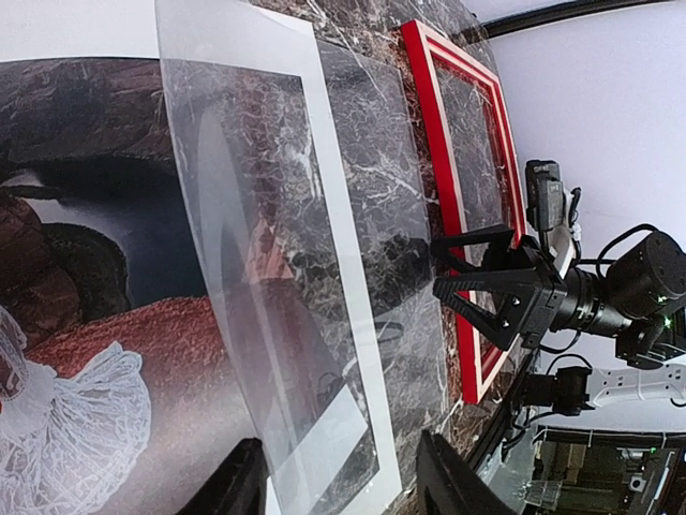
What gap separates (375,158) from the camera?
282 mm

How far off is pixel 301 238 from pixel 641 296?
265 millimetres

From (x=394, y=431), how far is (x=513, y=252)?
0.648 feet

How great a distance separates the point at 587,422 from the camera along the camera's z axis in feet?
2.316

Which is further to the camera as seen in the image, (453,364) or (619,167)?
(619,167)

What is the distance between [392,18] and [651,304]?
14.27 inches

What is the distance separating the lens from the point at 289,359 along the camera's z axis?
20.2 centimetres

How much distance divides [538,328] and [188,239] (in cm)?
25.6

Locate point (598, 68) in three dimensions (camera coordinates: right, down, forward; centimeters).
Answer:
(57.6, -41.4, 58.0)

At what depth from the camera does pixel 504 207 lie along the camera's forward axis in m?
0.566

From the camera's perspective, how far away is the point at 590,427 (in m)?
0.702

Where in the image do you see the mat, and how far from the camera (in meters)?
[345,268], 0.245 meters

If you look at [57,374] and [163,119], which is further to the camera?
[163,119]

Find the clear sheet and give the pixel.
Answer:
(268, 247)

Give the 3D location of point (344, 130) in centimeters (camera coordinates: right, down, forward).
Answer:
(0.8, -9.3, 25.5)

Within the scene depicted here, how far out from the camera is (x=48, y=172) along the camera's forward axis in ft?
0.362

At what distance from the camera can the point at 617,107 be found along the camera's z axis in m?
0.575

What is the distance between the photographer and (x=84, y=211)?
122mm

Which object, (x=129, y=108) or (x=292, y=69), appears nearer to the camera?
(x=129, y=108)
